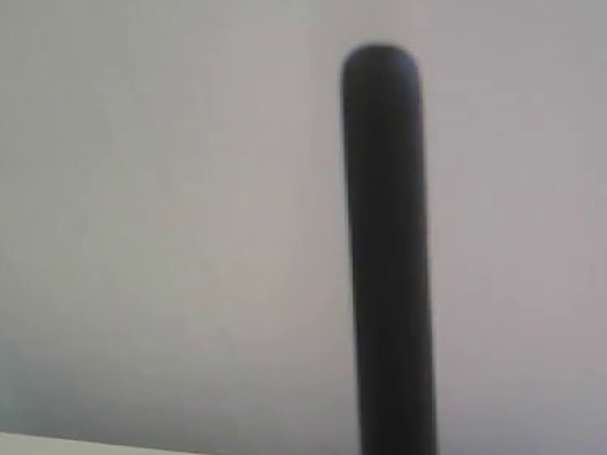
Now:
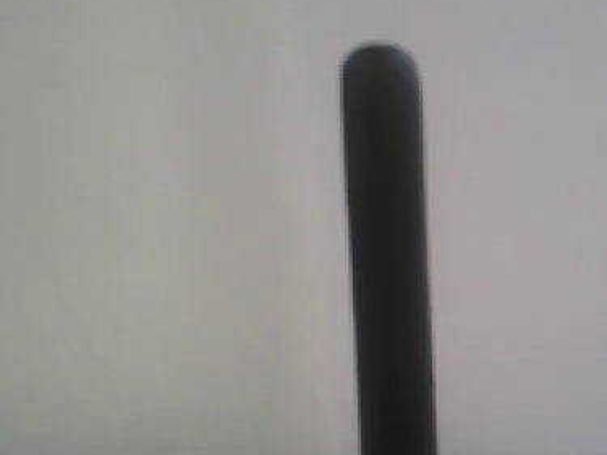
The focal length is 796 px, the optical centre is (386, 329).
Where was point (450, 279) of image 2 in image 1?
[557, 234]
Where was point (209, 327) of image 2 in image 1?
[321, 257]
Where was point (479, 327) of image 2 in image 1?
[580, 286]
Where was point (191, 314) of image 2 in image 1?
[306, 242]
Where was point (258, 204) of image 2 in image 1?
hidden
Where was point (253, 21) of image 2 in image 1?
out of view
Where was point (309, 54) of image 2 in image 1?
out of view
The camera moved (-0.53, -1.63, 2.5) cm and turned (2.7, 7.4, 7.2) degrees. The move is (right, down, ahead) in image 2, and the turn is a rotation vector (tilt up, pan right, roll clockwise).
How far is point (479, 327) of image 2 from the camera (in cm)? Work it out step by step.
In image 1: (580, 286)
Lens distortion: small
Without the rotation = (580, 286) rotated by (-2.7, -7.4, -7.2) degrees = (469, 307)
Disparity in y = 307 - 327 = -20 px
Pixels from centre = 307 - 329 = -22 px
Depth = (focal length * move down - pixels from centre * move ahead) / disparity = (796 * (-1.63) - (-22) * 2.5) / (-20) = (-1297.48 - (-55)) / (-20) = -1242.48 / (-20) = 62.1 cm
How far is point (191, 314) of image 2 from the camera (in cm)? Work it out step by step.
In image 1: (306, 242)
Lens distortion: small
Without the rotation = (306, 242) rotated by (-2.7, -7.4, -7.2) degrees = (193, 296)
Disparity in y = 296 - 314 = -18 px
Pixels from centre = 296 - 329 = -33 px
Depth = (focal length * move down - pixels from centre * move ahead) / disparity = (796 * (-1.63) - (-33) * 2.5) / (-18) = (-1297.48 - (-82.5)) / (-18) = -1214.98 / (-18) = 67.5 cm
